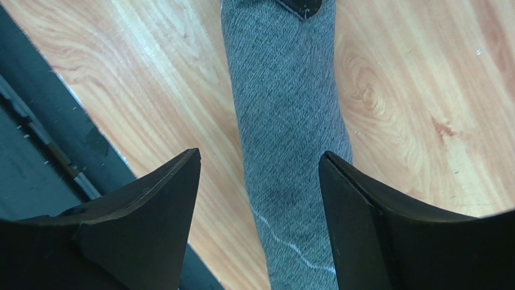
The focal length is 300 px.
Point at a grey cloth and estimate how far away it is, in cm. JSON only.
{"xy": [280, 47], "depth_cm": 15.3}
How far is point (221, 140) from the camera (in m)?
0.203
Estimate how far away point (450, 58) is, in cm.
20.9
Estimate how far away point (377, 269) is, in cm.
7.5
